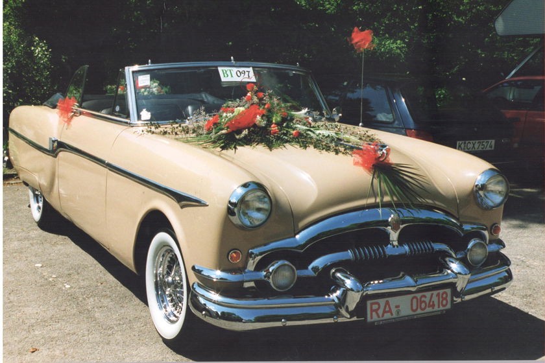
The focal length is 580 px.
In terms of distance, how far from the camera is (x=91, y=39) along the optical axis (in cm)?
1006

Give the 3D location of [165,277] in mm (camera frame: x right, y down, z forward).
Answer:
(-624, 563, 3359)

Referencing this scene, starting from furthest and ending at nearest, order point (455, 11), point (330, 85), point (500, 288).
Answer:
point (455, 11) > point (330, 85) > point (500, 288)

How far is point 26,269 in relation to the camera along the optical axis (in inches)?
183

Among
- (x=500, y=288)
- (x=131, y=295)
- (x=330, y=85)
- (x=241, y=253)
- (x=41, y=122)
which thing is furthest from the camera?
(x=330, y=85)

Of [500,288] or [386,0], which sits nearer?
[500,288]

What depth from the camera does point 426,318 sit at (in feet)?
12.2

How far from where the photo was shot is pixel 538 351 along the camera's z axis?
3262mm

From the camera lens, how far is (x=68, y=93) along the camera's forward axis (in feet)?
17.8

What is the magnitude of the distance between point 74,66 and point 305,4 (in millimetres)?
4508

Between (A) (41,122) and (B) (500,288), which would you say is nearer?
(B) (500,288)

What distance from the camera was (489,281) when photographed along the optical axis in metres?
3.26

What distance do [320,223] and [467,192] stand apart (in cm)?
103

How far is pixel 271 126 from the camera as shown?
367 cm

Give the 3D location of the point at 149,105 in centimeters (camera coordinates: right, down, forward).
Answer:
(-87, -53, 406)

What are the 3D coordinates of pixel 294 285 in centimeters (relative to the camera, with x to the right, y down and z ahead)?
(11, 52, 289)

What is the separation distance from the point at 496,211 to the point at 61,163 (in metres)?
3.30

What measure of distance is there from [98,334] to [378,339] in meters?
1.69

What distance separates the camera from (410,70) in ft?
35.2

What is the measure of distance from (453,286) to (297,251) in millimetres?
926

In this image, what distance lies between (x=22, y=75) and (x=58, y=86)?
0.91 meters

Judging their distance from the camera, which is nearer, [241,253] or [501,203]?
[241,253]

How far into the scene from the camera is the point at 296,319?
9.07ft
